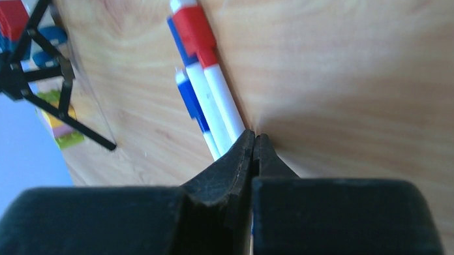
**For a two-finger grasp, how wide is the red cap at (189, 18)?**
0.6 in

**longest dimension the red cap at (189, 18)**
1.3 in

